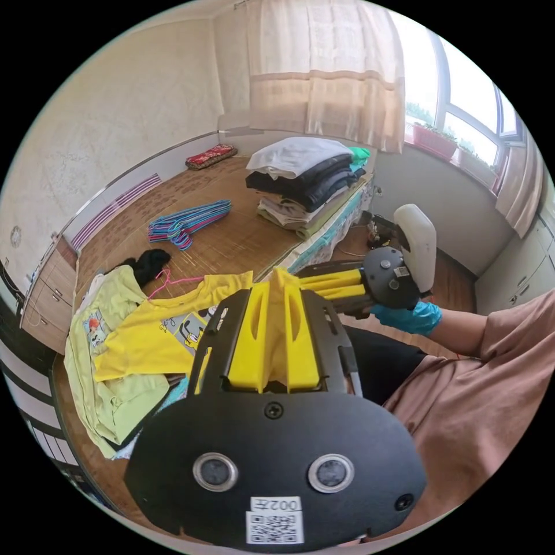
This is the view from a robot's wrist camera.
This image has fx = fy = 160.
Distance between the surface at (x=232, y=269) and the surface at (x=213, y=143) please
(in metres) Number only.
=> 2.430
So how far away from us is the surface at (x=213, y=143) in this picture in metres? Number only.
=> 1.754
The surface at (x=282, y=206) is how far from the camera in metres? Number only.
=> 0.661
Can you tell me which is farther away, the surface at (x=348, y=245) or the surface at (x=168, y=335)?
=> surface at (x=348, y=245)
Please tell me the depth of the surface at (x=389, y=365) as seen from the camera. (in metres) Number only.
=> 0.271
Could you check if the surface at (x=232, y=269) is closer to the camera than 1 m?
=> yep
